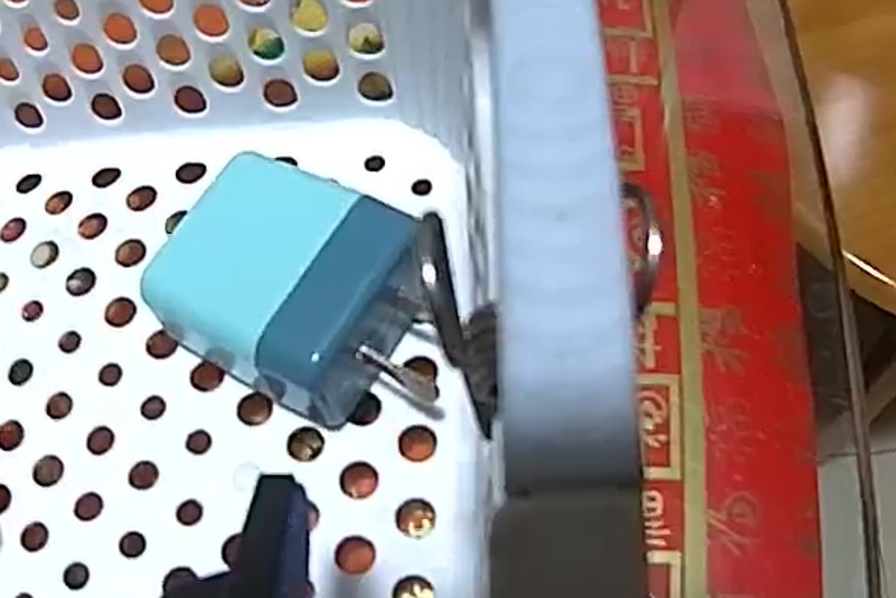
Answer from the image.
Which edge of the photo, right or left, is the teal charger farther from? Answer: right
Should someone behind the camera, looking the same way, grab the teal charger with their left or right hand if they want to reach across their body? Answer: right
